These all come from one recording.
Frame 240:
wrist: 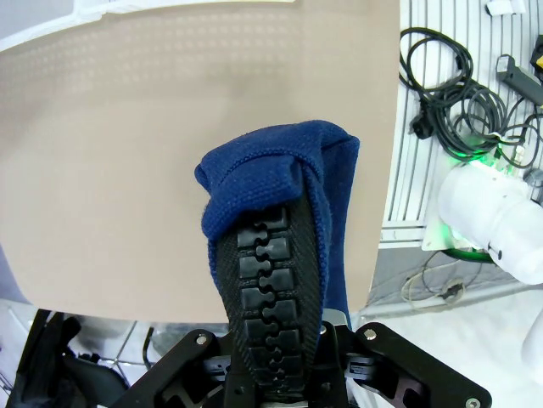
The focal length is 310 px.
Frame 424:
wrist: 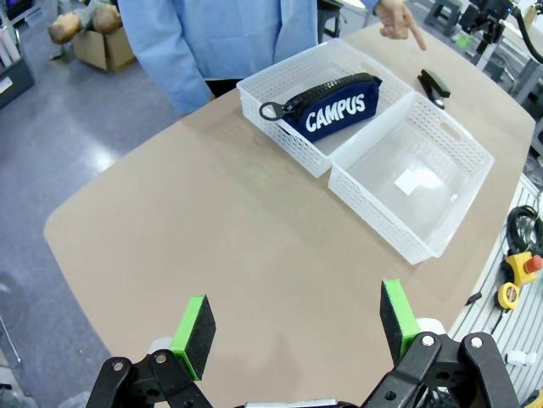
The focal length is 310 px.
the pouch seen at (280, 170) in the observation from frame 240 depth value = 7 centimetres
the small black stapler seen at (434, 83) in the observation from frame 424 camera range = 63 centimetres
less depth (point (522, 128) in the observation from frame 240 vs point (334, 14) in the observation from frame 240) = Point (334, 14) in the observation from frame 240
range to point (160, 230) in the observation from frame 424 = 45 centimetres
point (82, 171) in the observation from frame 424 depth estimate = 152 centimetres
